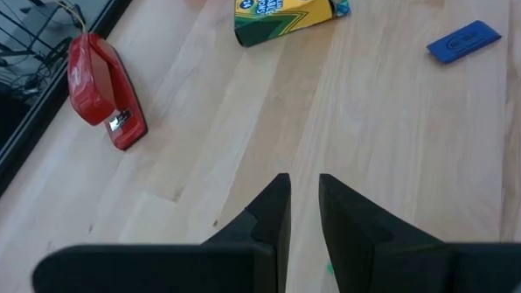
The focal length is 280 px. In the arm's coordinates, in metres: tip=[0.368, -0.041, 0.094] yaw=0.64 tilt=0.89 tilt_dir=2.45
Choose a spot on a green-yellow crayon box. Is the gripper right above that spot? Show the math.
Green-yellow crayon box: pixel (281, 4)
Going straight down, the gripper lands at: (336, 233)
Error right in the picture ≈ -0.028 m
Error up in the picture ≈ 0.213 m
Picture right, in the arm's axes = (cos(yaw), sin(yaw)) = (cos(0.64), sin(0.64)) = (0.802, 0.597)
Picture up, in the arm's axes = (-sin(yaw), cos(yaw)) = (-0.597, 0.802)
Move = error right * picture right + error up * picture up = -0.028 * (0.802, 0.597) + 0.213 * (-0.597, 0.802) = (-0.150, 0.154) m
New position = tip + move = (0.368, -0.041) + (-0.150, 0.154) = (0.218, 0.113) m
Distance to move = sqrt((-0.150)^2 + 0.154^2) = 0.215 m
Lined up (within 0.02 m)? 0.215 >= 0.02, so no
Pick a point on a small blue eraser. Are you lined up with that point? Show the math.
Small blue eraser: pixel (470, 38)
Going straight down, the gripper lands at: (336, 233)
Error right in the picture ≈ 0.119 m
Error up in the picture ≈ 0.136 m
Picture right, in the arm's axes = (cos(yaw), sin(yaw)) = (cos(0.64), sin(0.64)) = (0.802, 0.597)
Picture up, in the arm's axes = (-sin(yaw), cos(yaw)) = (-0.597, 0.802)
Move = error right * picture right + error up * picture up = 0.119 * (0.802, 0.597) + 0.136 * (-0.597, 0.802) = (0.014, 0.180) m
New position = tip + move = (0.368, -0.041) + (0.014, 0.180) = (0.382, 0.139) m
Distance to move = sqrt(0.014^2 + 0.180^2) = 0.181 m
Lined up (within 0.02 m)? 0.181 >= 0.02, so no
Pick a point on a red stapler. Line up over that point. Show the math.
Red stapler: pixel (103, 97)
Going straight down, the gripper lands at: (336, 233)
Error right in the picture ≈ -0.203 m
Error up in the picture ≈ 0.129 m
Picture right, in the arm's axes = (cos(yaw), sin(yaw)) = (cos(0.64), sin(0.64)) = (0.802, 0.597)
Picture up, in the arm's axes = (-sin(yaw), cos(yaw)) = (-0.597, 0.802)
Move = error right * picture right + error up * picture up = -0.203 * (0.802, 0.597) + 0.129 * (-0.597, 0.802) = (-0.240, -0.018) m
New position = tip + move = (0.368, -0.041) + (-0.240, -0.018) = (0.128, -0.059) m
Distance to move = sqrt((-0.240)^2 + (-0.018)^2) = 0.241 m
Lined up before moving (within 0.02 m)? 0.241 >= 0.02, so no
